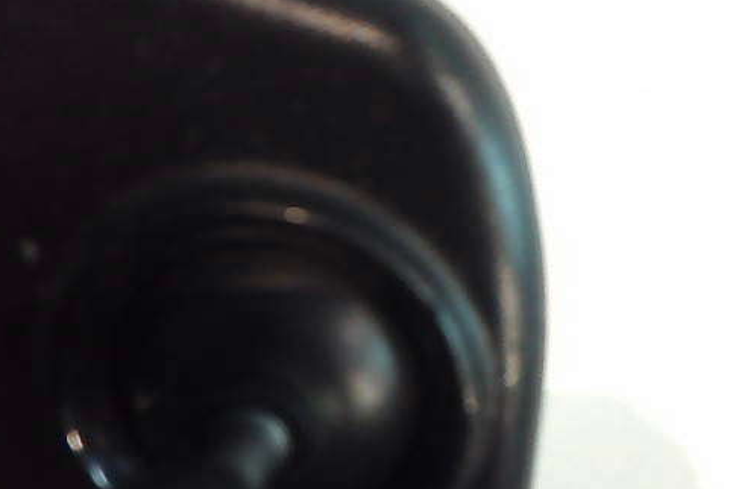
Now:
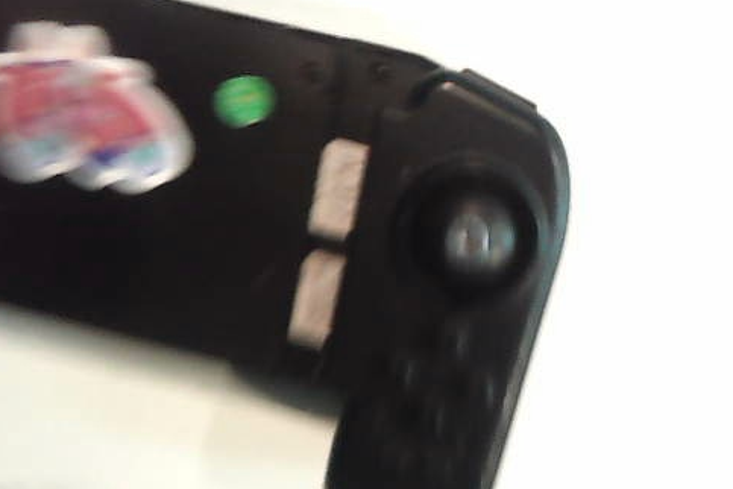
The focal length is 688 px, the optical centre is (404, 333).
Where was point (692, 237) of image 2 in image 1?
out of view
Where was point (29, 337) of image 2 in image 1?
out of view
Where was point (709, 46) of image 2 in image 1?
out of view
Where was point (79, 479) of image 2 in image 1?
out of view
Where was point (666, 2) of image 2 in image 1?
out of view
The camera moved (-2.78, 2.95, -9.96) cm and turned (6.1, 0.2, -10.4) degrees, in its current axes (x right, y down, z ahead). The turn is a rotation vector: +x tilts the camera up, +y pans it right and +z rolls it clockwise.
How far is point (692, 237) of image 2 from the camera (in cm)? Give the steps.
Match in image 1: out of view, so can't triangulate
Depth by eye ≈ 17.9 cm
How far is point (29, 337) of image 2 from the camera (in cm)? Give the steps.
Match in image 1: out of view, so can't triangulate
Depth by eye ≈ 21.6 cm
